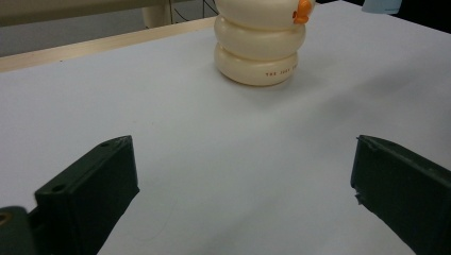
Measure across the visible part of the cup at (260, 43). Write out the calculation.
Real span: about 9.3 cm
Edge pixels: (216, 43), (302, 43)
Apparent span = 302 - 216 = 86 px
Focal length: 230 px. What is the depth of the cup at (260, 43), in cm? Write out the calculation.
Depth = focal length * real span / apparent span = 230 * 9.3 / 86 = 24.9 cm
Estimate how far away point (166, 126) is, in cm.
22.0
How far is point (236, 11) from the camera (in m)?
0.220
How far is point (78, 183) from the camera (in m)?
0.062
